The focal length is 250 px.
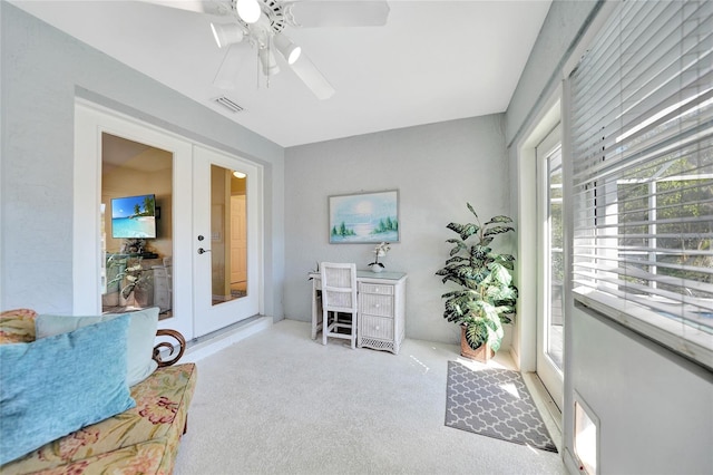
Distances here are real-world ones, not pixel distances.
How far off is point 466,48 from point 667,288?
174 centimetres

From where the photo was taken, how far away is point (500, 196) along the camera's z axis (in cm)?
258

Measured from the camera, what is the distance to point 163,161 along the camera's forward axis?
2.44 metres

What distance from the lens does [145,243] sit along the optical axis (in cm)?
236

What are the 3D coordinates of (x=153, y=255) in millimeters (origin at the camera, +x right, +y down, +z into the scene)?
(-1984, 179, 2422)

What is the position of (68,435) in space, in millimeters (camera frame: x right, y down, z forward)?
(-1130, 776, 974)

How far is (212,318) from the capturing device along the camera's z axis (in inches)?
111

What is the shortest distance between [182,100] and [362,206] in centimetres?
209

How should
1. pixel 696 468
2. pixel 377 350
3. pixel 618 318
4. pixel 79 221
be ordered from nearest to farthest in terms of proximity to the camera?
pixel 696 468 < pixel 618 318 < pixel 79 221 < pixel 377 350

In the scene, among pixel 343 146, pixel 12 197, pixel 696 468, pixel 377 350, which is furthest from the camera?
pixel 343 146

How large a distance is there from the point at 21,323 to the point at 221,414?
113 cm

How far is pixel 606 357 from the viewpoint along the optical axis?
3.19 feet

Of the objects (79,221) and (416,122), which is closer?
(79,221)

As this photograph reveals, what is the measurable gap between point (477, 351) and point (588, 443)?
1176mm

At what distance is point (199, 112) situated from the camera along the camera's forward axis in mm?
2445

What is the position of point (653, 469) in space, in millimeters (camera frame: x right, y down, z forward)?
(887, 694, 741)

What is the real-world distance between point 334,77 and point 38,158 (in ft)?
6.58

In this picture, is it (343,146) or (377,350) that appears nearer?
(377,350)

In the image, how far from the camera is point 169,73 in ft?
6.49

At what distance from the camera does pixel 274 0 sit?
1127 millimetres

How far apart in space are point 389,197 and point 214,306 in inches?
94.8

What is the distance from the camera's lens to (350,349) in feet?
8.60

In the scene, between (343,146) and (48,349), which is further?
(343,146)
